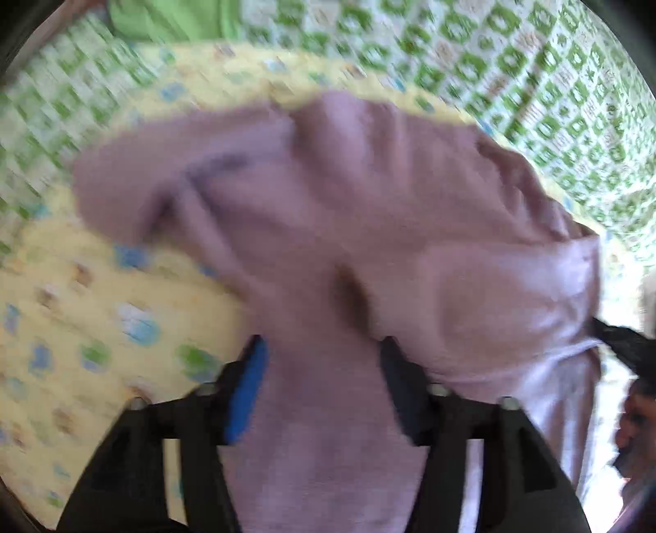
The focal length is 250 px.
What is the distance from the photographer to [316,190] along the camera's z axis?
185mm

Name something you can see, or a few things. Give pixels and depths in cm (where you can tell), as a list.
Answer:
- green-and-white patterned quilt [512, 61]
- plain green cloth [163, 18]
- mauve fleece garment [328, 213]: 18.1 cm
- yellow cartoon-print blanket [82, 311]

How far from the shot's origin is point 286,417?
129mm

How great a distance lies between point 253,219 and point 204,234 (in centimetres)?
3.6

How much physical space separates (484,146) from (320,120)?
19.7 centimetres

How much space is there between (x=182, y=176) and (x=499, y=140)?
39.0 centimetres

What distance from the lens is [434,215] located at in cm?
19.9

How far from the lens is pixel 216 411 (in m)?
0.066

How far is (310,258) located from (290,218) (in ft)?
0.105

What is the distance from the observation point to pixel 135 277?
0.490 feet

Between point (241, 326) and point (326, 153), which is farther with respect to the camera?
point (326, 153)

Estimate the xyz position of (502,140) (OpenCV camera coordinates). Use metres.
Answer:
(0.264, -0.199, 0.262)

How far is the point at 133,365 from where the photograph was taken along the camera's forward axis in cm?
12.7

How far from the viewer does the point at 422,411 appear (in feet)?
0.221

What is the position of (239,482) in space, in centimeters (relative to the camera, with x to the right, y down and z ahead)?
(-5.1, 12.5, 10.8)

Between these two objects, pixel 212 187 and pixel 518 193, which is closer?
pixel 212 187

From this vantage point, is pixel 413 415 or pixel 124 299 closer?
pixel 413 415

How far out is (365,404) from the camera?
5.41 inches
